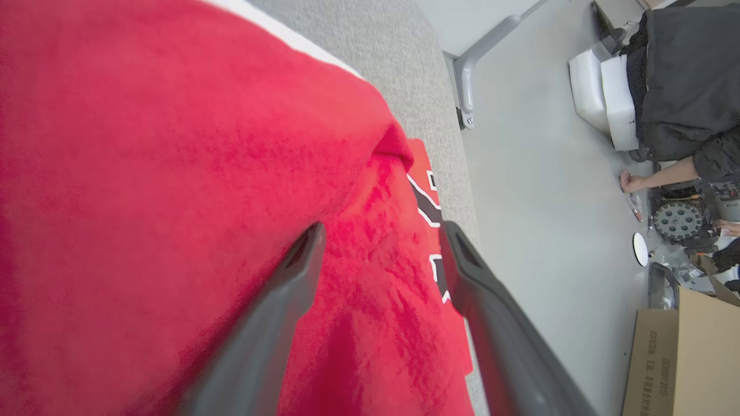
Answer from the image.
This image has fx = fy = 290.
Input: how much farther is pixel (638, 278) compared to pixel (320, 34)
Round it. Write numbers in words.
Output: One hundred four centimetres.
Input: what is distance of pixel (684, 215) to the camera
Round it. Write numbers in words.
Output: One hundred forty centimetres.
Input: Camera distance of pixel (330, 19)? Round it. Write numbers in words.
Output: Nineteen centimetres.
Input: Pixel (456, 195) is how far from pixel (638, 278)? Round it. Write numbers in words.
Output: One hundred fifty-five centimetres.
Input: Give me the depth of pixel (392, 24). Round it. Write numbers in words.
Output: Twenty-three centimetres.
Input: Where along the depth axis is pixel (409, 72), counting from the camera? Round it. Write numbers in words.
Output: Twenty-three centimetres.
Input: What's the spatial distance between pixel (684, 215) and pixel (392, 24)? Round it. Write numbers in words.
Output: Two hundred one centimetres.
Input: Tell me the distance from the camera to pixel (456, 195). Round it. Write numbers in words.
Output: Twenty-three centimetres.
